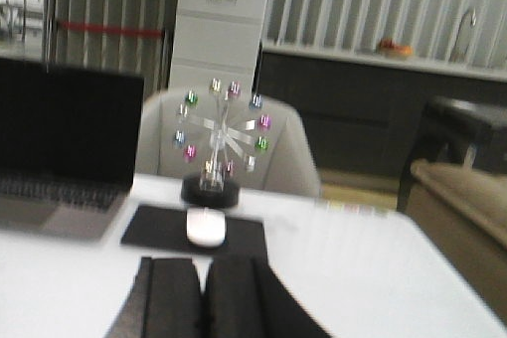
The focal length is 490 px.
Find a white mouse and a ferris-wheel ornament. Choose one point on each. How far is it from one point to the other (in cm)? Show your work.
White mouse: pixel (205, 222), depth ≈ 72.8 cm
Ferris-wheel ornament: pixel (225, 140), depth ≈ 83.1 cm
Difference in the image plane ≈ 13.1 cm
Depth difference = 83.1 - 72.8 = 10.3 cm
Straight-line distance = sqrt(difference in the image plane^2 + depth difference^2) = sqrt(13.1^2 + 10.3^2) = 16.7 cm
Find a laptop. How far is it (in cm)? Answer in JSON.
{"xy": [51, 150], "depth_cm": 86.5}
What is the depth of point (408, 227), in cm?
87.6
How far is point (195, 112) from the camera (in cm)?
115.6
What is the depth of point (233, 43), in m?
3.345
